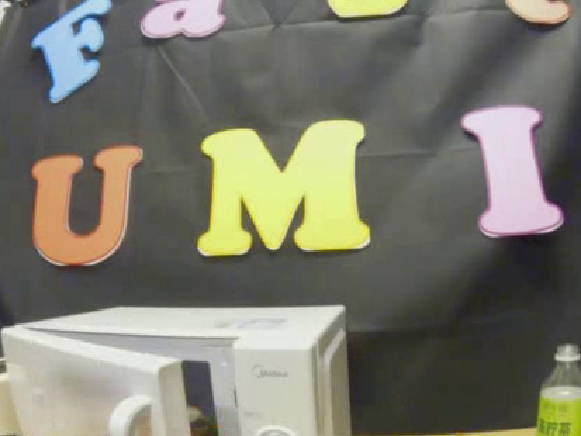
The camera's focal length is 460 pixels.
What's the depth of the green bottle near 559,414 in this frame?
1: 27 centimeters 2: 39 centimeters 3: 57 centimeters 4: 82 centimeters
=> 2: 39 centimeters
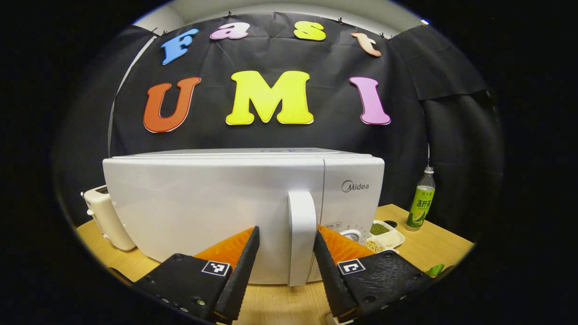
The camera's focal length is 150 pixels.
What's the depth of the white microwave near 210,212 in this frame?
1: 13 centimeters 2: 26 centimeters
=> 1: 13 centimeters
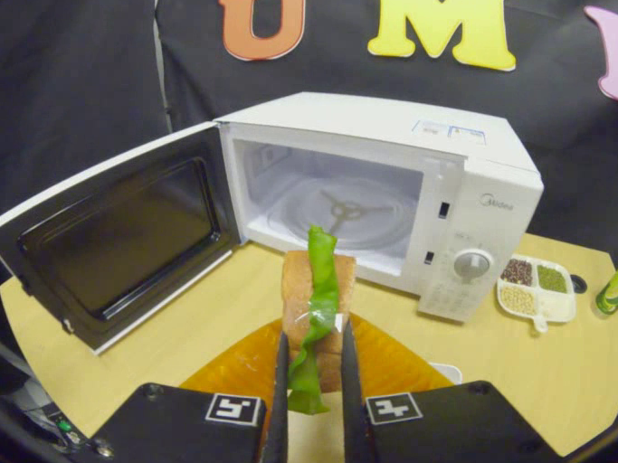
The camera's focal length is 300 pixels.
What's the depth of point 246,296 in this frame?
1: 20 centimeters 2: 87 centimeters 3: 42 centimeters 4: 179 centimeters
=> 3: 42 centimeters
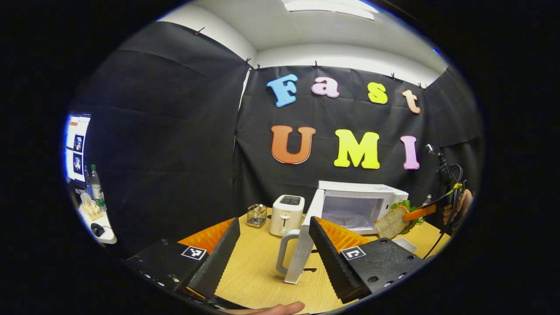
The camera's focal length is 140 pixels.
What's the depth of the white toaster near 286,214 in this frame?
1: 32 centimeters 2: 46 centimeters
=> 2: 46 centimeters
